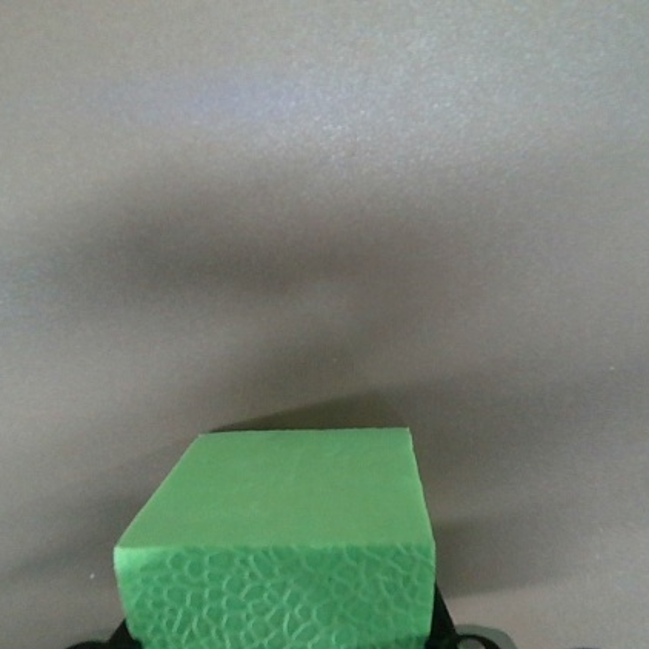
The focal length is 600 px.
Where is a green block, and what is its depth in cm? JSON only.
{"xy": [276, 565], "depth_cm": 11.1}
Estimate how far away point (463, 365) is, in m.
0.160
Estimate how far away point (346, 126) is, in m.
0.144
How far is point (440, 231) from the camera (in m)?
0.150
